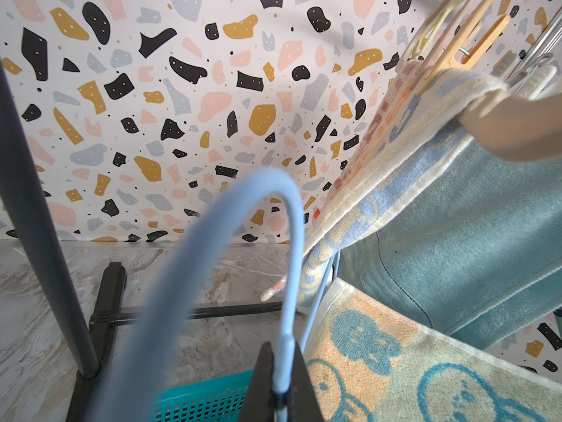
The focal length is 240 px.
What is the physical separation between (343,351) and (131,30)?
0.461m

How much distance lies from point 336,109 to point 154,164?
39.6 cm

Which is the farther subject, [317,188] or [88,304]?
[317,188]

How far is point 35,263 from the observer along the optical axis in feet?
0.607

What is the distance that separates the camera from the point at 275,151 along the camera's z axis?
0.540 m

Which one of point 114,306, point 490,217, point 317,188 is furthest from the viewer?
point 317,188

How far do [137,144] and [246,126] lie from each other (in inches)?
8.01

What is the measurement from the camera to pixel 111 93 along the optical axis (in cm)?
37.3

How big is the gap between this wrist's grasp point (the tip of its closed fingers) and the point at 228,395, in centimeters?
31.6

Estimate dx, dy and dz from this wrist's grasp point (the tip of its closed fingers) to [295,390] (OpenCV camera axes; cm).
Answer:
(0.6, -0.5, -2.7)

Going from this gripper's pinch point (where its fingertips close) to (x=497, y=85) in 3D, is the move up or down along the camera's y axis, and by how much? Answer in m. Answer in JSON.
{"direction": "up", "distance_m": 0.094}

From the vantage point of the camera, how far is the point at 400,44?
0.488 meters

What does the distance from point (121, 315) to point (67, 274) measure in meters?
0.261

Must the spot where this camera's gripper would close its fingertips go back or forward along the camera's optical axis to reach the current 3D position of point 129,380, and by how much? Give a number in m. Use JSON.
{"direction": "back", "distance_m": 0.047}

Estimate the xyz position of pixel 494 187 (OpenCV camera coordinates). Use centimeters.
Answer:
(19.6, -2.0, 22.1)

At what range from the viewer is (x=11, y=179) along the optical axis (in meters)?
0.142

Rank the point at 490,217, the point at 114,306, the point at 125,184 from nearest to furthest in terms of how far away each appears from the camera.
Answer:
1. the point at 490,217
2. the point at 114,306
3. the point at 125,184

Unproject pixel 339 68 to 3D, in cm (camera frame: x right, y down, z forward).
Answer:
(11.5, -26.3, 47.7)

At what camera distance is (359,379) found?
0.191 m

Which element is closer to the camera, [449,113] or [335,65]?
[449,113]

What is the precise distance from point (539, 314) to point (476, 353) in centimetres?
8.8

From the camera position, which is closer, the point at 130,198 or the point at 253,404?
the point at 253,404

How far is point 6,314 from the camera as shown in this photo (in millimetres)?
379

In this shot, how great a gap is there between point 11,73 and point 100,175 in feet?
0.545

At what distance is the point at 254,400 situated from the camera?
6.4cm

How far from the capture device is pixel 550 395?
0.525 feet

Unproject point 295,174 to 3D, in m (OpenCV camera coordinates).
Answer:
(0.036, -0.083, 0.600)
